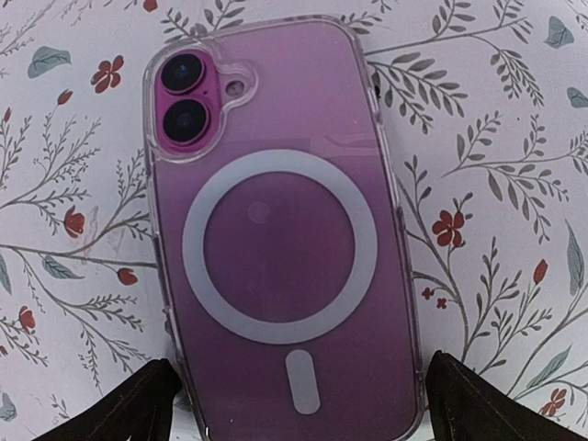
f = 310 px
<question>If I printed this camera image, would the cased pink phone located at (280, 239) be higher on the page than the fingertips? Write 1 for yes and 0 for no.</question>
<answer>1</answer>
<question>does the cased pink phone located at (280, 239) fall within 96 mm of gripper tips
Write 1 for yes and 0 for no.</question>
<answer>1</answer>
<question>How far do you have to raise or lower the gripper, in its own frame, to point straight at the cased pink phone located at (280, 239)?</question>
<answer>up 40 mm</answer>
